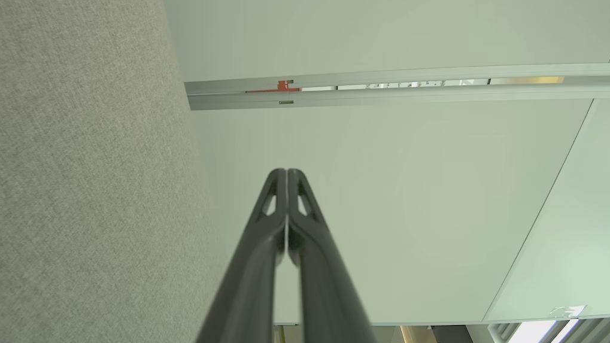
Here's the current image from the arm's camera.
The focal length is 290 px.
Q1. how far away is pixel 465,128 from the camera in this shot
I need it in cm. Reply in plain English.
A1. Its depth is about 77.2 centimeters.

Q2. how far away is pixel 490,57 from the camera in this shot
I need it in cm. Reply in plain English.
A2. Its depth is about 66.9 centimeters.

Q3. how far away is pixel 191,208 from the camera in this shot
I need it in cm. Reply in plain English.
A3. Its depth is about 36.9 centimeters.

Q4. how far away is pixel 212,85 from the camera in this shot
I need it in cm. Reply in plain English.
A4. Its depth is about 67.7 centimeters.

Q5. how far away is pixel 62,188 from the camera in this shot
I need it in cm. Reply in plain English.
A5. Its depth is about 16.3 centimeters.

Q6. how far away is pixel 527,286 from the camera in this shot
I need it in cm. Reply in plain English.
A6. Its depth is about 111.2 centimeters.

